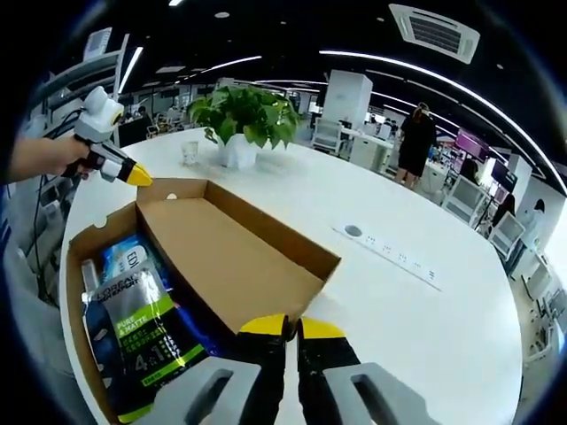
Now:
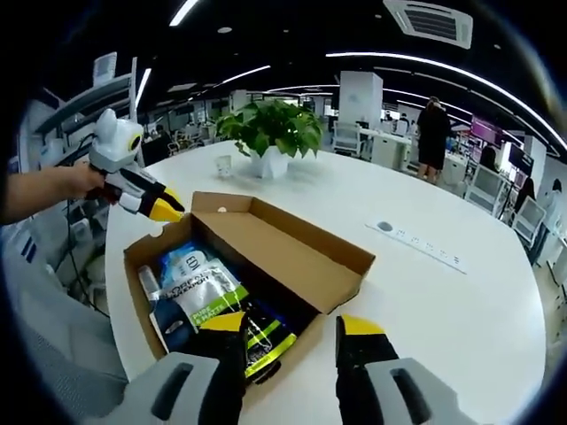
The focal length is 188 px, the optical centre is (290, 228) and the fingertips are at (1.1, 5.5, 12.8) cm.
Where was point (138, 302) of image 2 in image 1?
[72, 302]
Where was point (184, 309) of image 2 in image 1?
[110, 316]
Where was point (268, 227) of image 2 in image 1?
[223, 216]
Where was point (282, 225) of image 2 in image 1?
[239, 216]
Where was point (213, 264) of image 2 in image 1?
[145, 265]
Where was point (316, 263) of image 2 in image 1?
[272, 264]
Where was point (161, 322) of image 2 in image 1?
[91, 328]
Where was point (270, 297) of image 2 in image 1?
[198, 313]
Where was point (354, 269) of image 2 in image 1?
[315, 272]
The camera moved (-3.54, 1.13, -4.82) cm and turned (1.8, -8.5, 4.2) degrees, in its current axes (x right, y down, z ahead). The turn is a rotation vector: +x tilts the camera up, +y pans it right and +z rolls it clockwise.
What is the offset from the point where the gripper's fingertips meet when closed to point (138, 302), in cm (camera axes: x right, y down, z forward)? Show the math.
Match in image 1: (72, 302)
Lens distortion: too large to triangulate
Depth ~ 16.9 cm
Right of the camera ~ -19.7 cm
Down from the camera ~ 9.7 cm
Offset = (right, down, depth) - fingertips = (-19.7, 9.7, 16.9) - (1.1, 5.5, 12.8) = (-20.8, 4.2, 4.1) cm
Between the fingers? no
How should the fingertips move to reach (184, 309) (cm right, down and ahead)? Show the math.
Match in image 1: (110, 316)
Lens distortion: too large to triangulate
Depth ~ 17.5 cm
Right of the camera ~ -12.2 cm
Down from the camera ~ 9.3 cm
Offset = (right, down, depth) - fingertips = (-12.2, 9.3, 17.5) - (1.1, 5.5, 12.8) = (-13.3, 3.8, 4.7) cm
Between the fingers? no
